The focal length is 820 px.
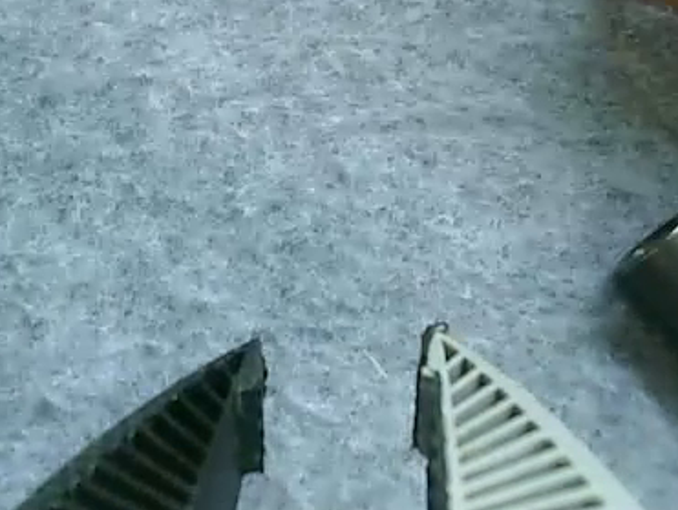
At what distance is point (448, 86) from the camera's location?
159mm

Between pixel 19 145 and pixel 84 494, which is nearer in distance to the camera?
pixel 84 494

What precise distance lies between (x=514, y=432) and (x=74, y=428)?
0.08 m

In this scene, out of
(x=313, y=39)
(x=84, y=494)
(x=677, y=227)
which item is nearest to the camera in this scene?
(x=84, y=494)

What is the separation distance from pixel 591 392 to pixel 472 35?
7.1 cm

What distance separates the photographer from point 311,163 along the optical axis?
0.510 feet

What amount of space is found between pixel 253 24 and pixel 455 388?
86 mm

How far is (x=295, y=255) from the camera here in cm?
15.2

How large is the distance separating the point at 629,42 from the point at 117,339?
0.11m

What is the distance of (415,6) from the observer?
16.2 centimetres

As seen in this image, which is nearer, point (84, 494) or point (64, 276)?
point (84, 494)

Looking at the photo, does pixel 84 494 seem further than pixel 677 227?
No

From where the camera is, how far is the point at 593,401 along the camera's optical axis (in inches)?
5.86

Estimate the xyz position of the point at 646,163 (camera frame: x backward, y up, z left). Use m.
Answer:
(-0.158, 0.017, -0.058)

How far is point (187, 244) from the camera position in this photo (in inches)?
5.97

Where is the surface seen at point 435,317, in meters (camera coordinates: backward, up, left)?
(-0.151, -0.011, -0.018)

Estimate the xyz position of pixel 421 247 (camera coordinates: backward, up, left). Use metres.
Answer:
(-0.153, 0.001, -0.015)

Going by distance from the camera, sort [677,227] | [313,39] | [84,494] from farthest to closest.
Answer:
1. [313,39]
2. [677,227]
3. [84,494]

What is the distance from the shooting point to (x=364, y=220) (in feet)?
0.50

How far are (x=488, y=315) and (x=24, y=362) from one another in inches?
3.30

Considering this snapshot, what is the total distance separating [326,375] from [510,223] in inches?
1.75

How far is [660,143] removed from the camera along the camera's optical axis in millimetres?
158

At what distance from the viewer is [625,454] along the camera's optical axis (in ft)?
0.48
